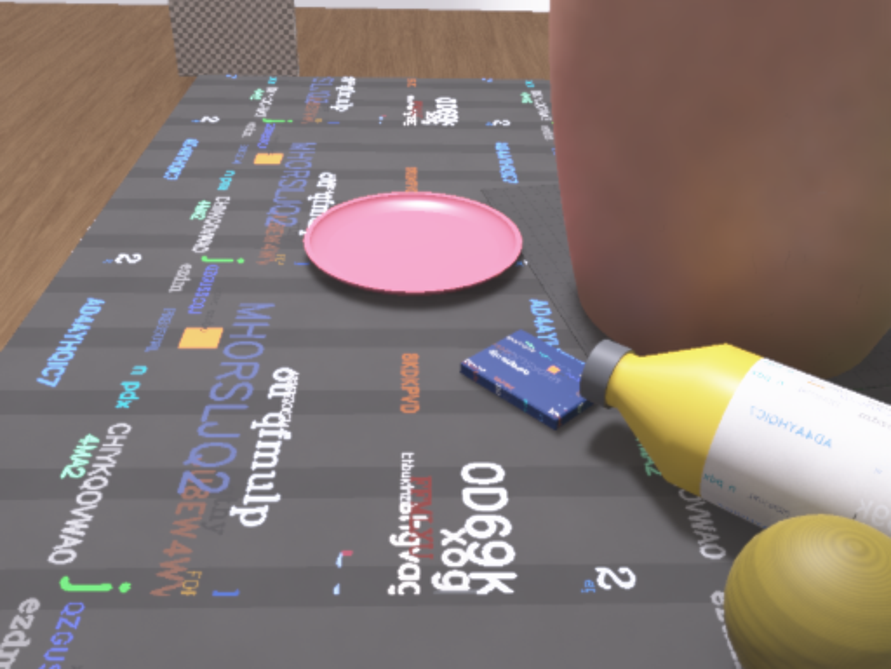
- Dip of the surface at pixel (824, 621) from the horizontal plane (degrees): 49
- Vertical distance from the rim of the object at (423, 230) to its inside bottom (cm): 0.8
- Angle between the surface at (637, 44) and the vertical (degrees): 5
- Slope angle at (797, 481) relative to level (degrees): 68
